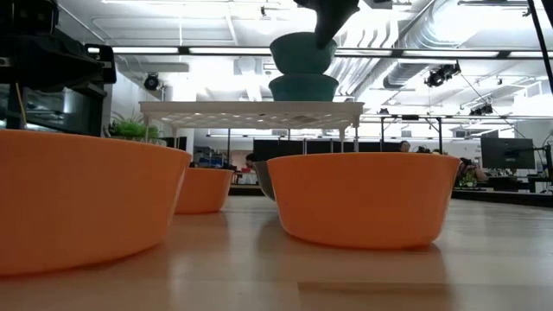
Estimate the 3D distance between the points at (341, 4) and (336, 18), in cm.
2.0
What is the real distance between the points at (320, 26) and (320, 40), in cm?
2.1
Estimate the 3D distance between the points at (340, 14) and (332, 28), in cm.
2.5
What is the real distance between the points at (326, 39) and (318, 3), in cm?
5.5
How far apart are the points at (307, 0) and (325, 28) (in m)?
0.111
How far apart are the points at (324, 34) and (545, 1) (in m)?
0.314
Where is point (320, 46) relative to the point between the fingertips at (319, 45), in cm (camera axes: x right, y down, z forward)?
0.2, 0.2, -0.3
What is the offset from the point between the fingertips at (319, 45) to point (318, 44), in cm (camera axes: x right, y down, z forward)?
-0.2, 0.1, -0.6
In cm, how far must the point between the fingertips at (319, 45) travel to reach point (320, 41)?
0.8
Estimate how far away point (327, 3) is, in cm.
42.2
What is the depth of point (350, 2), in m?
0.413
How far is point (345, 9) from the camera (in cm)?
43.4
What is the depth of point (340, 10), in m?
0.436
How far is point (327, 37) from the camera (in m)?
0.447
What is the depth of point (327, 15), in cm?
42.7
